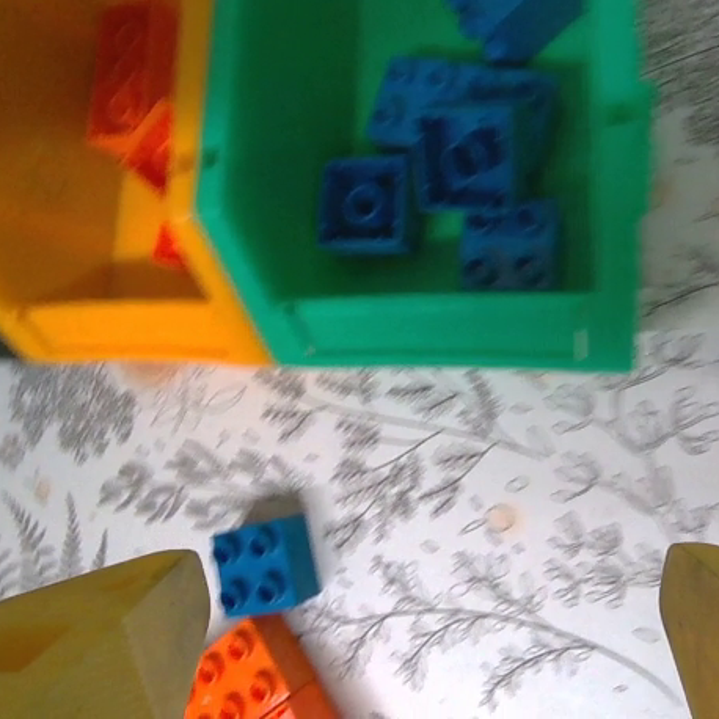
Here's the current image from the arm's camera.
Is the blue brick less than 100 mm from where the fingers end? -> no
